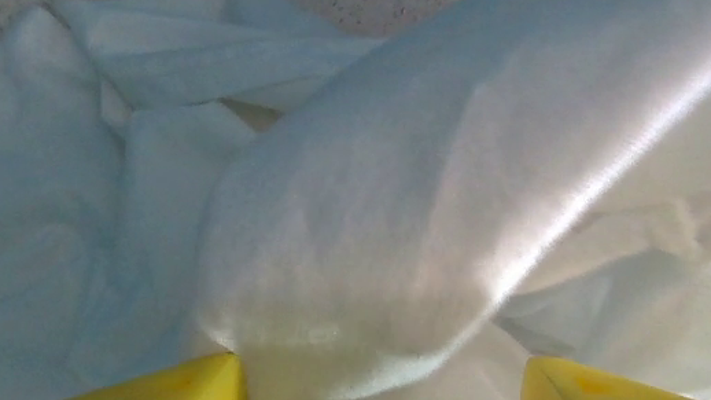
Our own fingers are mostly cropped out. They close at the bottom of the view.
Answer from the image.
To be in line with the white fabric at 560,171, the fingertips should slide 25 millimetres to the right.
